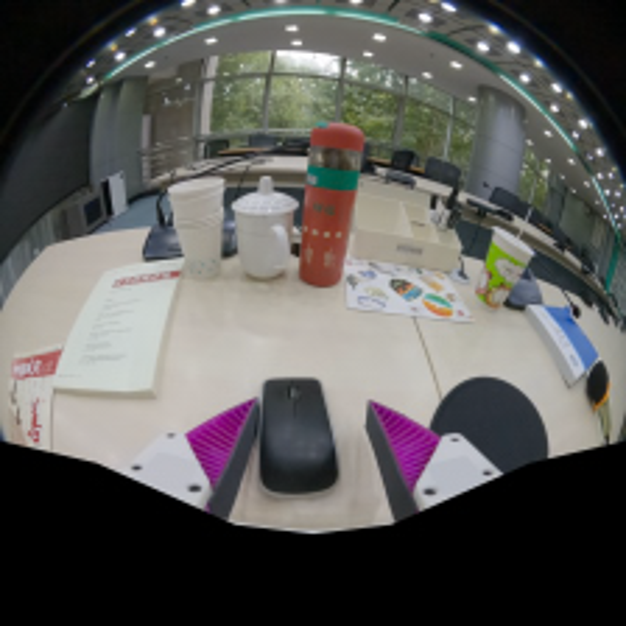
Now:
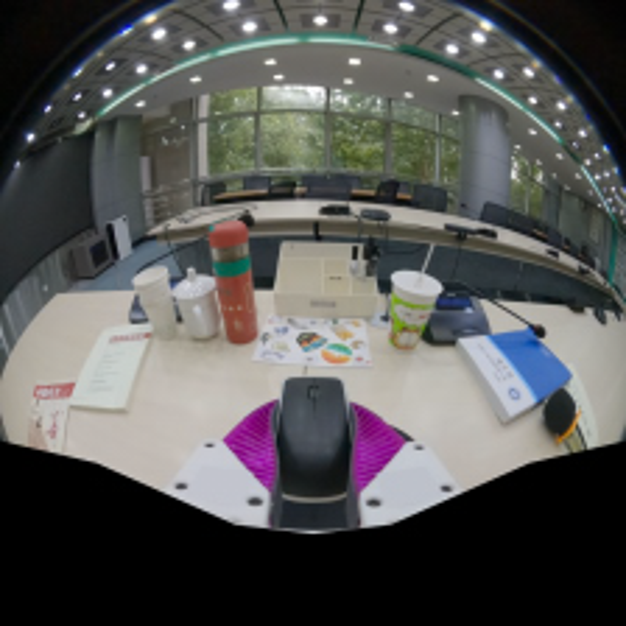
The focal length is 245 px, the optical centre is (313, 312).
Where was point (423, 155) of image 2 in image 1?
[429, 133]
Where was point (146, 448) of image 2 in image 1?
hidden
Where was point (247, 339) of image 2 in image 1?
[333, 280]
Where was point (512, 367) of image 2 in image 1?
[567, 337]
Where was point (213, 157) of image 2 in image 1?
[214, 118]
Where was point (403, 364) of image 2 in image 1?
[496, 323]
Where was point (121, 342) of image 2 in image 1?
[133, 285]
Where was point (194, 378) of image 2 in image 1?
[268, 332]
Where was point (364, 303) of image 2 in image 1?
[449, 254]
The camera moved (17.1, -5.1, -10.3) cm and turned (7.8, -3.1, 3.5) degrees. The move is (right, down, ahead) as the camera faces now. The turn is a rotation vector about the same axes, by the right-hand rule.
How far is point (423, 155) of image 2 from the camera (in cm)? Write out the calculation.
Match in image 1: (429, 133)
Lens distortion: too large to triangulate
Depth: about 419.7 cm
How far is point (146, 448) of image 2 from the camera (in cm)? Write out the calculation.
Match in image 1: hidden, so can't triangulate
Depth: about 24.5 cm
